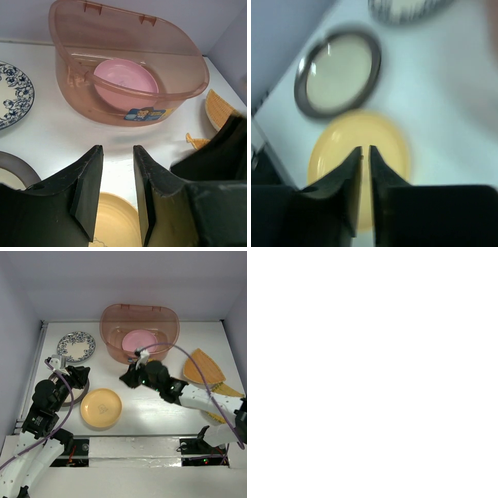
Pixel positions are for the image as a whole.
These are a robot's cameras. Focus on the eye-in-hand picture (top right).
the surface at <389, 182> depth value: 8 cm
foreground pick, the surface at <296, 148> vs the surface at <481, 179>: The surface at <481, 179>
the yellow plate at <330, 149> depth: 38 cm
